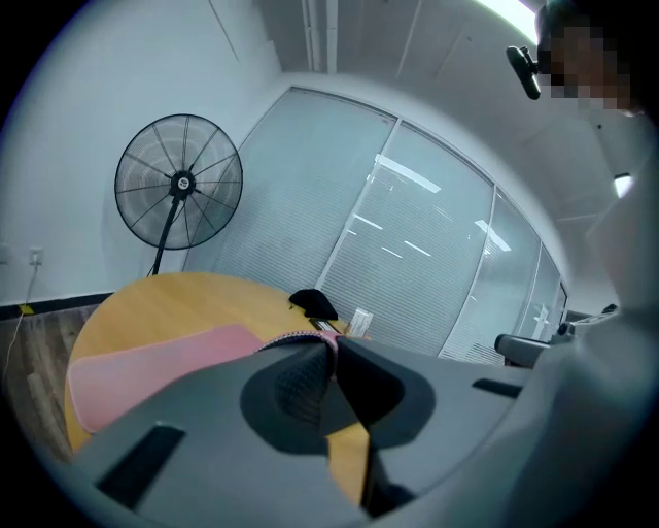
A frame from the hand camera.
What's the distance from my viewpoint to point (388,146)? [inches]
38.5 inches

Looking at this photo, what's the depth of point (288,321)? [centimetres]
54.9 centimetres

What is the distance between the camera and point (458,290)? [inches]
38.3 inches

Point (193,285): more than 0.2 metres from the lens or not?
yes

